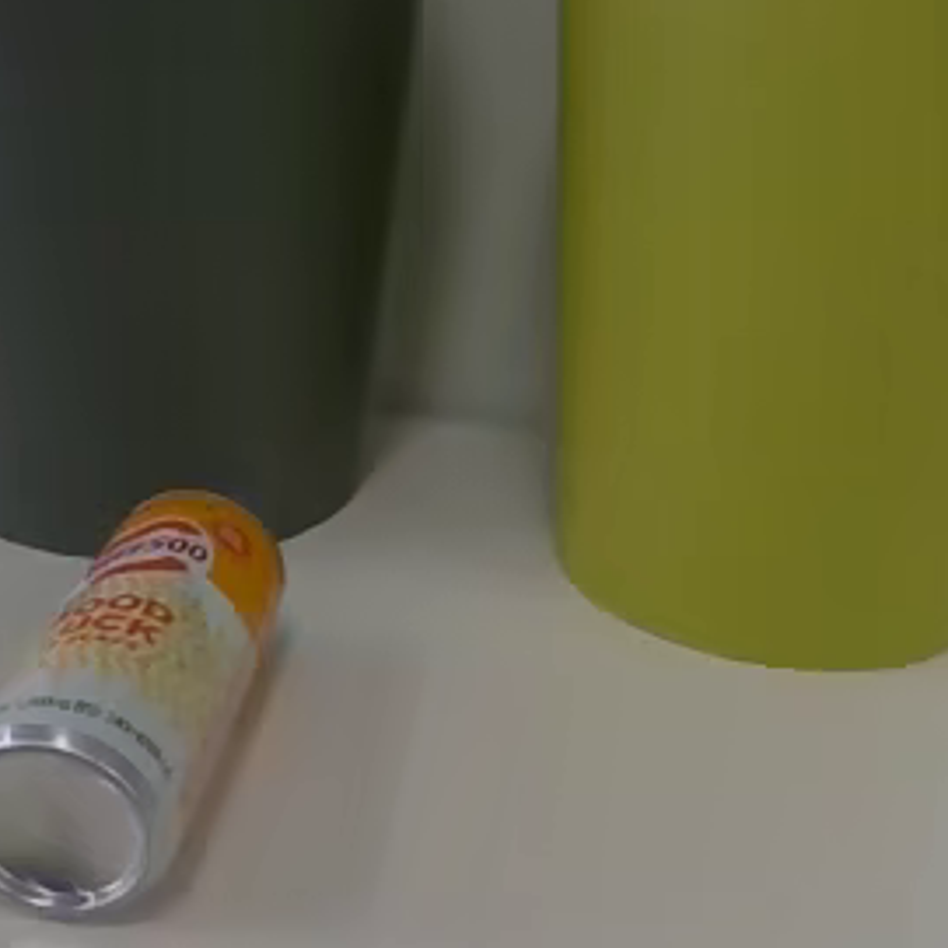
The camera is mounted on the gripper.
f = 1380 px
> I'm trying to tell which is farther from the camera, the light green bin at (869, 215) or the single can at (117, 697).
light green bin
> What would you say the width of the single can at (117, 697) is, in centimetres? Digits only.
5.0
